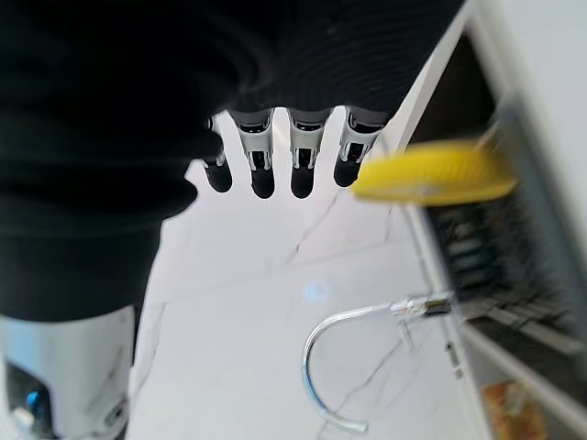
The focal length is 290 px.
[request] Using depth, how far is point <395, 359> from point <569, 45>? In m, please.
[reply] 0.695 meters.
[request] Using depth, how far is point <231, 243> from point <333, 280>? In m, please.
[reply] 0.299 meters.
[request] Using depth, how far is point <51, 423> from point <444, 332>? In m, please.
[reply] 0.774 meters.
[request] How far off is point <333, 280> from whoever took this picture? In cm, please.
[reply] 74.9 centimeters.
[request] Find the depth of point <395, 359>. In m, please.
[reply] 0.706 meters.
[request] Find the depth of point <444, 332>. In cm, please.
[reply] 67.7 centimeters.
